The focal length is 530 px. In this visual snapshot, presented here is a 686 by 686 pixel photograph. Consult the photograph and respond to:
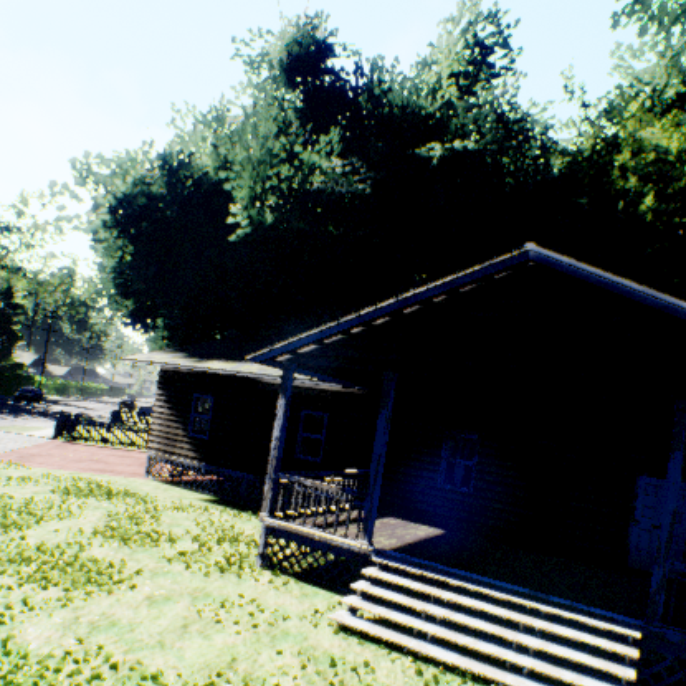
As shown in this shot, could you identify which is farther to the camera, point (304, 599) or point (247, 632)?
point (304, 599)

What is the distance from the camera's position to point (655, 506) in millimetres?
11676

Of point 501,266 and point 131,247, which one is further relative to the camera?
point 131,247

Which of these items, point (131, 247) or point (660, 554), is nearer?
point (660, 554)

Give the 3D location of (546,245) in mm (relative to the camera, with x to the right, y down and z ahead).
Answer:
(10409, -4781, 27455)

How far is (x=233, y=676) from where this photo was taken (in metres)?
6.23

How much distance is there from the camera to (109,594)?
8.41 m

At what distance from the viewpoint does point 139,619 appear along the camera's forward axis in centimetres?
760

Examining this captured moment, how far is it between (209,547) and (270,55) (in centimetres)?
2553

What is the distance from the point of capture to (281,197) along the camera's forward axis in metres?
19.8

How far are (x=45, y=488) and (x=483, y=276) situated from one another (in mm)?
14448

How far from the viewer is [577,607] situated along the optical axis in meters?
7.65

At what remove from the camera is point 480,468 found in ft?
45.6

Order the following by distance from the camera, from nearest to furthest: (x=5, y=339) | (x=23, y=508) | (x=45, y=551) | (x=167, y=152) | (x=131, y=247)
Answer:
(x=45, y=551), (x=23, y=508), (x=167, y=152), (x=131, y=247), (x=5, y=339)

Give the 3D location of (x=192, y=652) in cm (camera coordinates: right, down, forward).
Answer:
(-204, 421, 675)

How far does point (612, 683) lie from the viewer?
6.59 metres

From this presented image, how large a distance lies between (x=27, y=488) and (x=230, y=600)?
397 inches

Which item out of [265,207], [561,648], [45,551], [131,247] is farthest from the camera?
[131,247]

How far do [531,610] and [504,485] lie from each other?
549 centimetres

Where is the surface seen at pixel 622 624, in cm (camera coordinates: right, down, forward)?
(423, 424, 730)

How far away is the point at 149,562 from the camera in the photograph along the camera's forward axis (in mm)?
10315

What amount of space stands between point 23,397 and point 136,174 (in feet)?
150

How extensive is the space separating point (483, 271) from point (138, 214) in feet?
62.4
